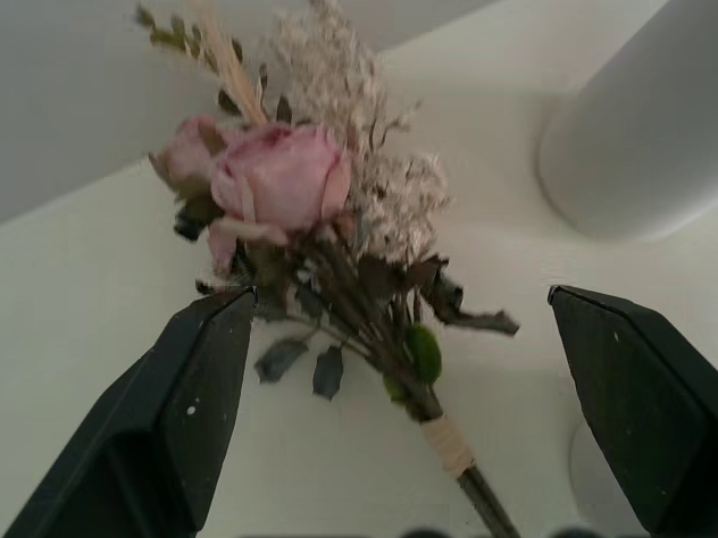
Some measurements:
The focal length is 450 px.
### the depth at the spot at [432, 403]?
7.5 inches

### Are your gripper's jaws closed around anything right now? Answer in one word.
No

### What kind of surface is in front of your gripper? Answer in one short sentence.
It is a plain, off-white flat surface.

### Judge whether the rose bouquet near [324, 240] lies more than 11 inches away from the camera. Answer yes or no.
No

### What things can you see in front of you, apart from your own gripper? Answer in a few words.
Dried flower bouquet, two white rounded objects

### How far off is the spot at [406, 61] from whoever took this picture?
10.8 inches

